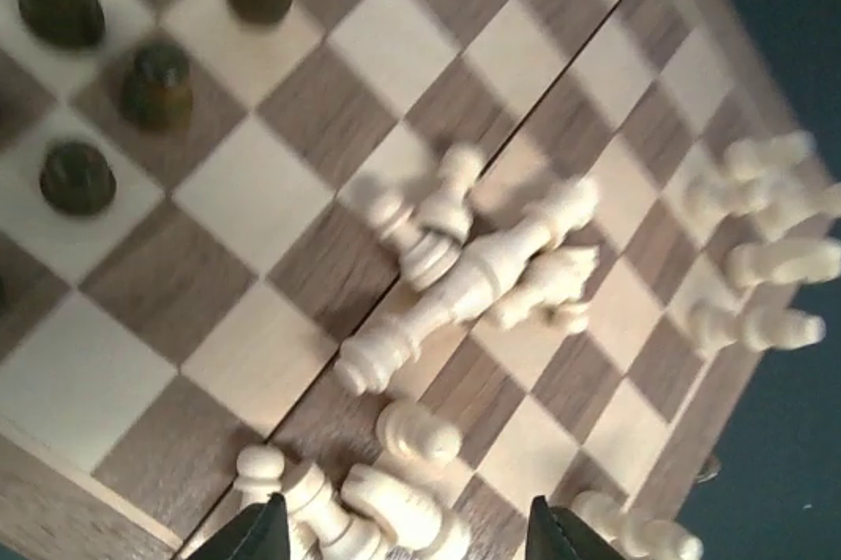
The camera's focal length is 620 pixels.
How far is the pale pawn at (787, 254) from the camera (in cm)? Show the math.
Physical size ~ 1.6 cm
Edges: (786, 238), (789, 282)
Apparent size = sqrt((789 - 786)**2 + (282 - 238)**2) = 44 px
Depth = focal length * physical size / apparent size = 620 * 1.6 / 44 = 22.5 cm
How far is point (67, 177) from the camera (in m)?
0.118
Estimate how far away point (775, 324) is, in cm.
20.5
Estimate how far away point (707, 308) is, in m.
0.230
